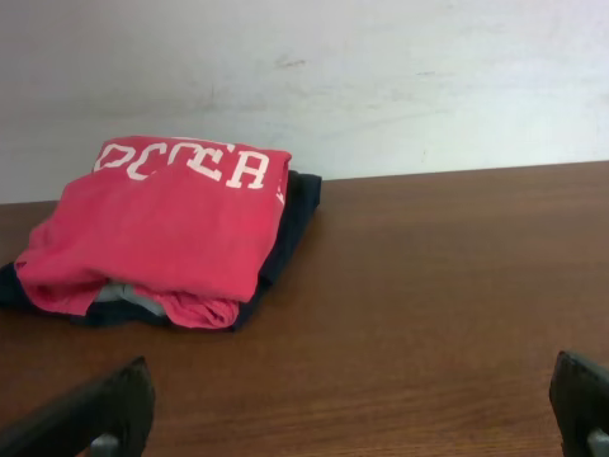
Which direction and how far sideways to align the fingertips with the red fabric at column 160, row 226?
left 162 millimeters
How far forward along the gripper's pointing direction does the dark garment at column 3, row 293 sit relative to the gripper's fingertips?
249 millimeters
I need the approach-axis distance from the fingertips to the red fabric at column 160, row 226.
237 millimeters
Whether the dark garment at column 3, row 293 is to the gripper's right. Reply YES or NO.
NO
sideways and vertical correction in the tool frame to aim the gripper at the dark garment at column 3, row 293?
left 334 millimeters and down 153 millimeters
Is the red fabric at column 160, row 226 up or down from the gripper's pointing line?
down
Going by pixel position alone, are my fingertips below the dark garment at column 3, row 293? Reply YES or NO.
YES
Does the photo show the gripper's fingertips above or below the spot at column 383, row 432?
above
